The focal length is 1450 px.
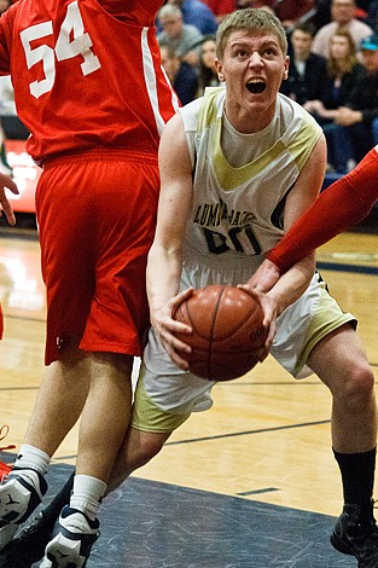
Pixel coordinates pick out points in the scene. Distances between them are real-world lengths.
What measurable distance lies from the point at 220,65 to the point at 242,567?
1453 mm

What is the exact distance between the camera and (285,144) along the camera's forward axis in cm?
402

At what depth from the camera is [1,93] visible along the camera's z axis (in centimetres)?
1586

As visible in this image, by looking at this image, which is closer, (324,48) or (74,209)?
(74,209)

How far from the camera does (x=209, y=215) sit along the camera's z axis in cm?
408

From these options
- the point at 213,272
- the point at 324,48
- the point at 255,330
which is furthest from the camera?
the point at 324,48

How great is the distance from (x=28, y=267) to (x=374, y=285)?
275cm

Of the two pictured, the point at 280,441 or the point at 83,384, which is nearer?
the point at 83,384

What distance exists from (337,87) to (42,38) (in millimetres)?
9573

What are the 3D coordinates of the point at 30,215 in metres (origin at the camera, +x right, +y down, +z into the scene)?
(-1.57, -0.68, 14.38)

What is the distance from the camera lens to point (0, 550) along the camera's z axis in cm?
411

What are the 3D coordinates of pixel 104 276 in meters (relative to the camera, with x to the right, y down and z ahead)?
(-0.24, -0.02, 4.11)

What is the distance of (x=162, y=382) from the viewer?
4.00 metres

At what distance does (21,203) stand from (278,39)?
10246 mm

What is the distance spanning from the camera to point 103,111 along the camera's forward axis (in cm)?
414

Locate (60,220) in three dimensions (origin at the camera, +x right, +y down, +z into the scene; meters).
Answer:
(-0.36, -0.18, 4.13)

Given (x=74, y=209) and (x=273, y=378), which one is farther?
(x=273, y=378)

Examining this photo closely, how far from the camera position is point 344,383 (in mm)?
3984

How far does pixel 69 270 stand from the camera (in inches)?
163

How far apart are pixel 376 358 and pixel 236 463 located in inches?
92.0

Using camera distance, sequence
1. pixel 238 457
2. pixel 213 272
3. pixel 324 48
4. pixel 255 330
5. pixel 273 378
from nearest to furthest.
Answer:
pixel 255 330 < pixel 213 272 < pixel 238 457 < pixel 273 378 < pixel 324 48

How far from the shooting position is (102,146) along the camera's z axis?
13.6 feet

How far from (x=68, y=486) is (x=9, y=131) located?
10214mm
